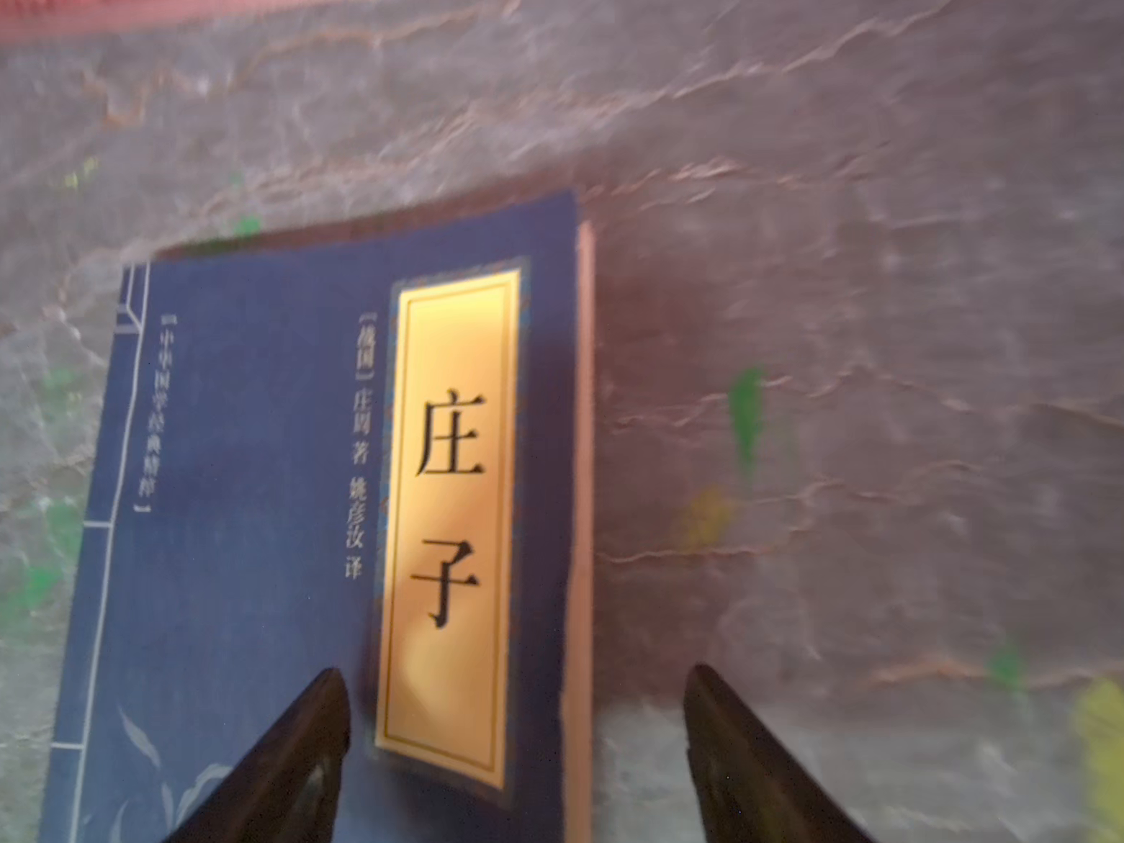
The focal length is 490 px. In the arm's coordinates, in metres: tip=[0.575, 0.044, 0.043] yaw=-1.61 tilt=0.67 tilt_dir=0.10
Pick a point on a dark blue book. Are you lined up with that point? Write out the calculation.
Dark blue book: at (342, 478)
Going straight down, the gripper lands at: (516, 702)
Gap right in the image ≈ -0.042 m
Gap up in the image ≈ 0.042 m
Image right, in the arm's axes = (cos(yaw), sin(yaw)) = (cos(-1.61), sin(-1.61)) = (-0.039, -0.999)
Image up, in the arm's axes = (-sin(yaw), cos(yaw)) = (0.999, -0.039)
Move = gap right · image right + gap up · image up = -0.042 · (-0.039, -0.999) + 0.042 · (0.999, -0.039) = (0.044, 0.040) m
Goal = tip + move = (0.575, 0.044) + (0.044, 0.040) = (0.619, 0.084) m
Distance to move = √(0.044² + 0.040²) = 0.059 m
Lined up (within 0.02 m)? 0.059 ≥ 0.02, so no
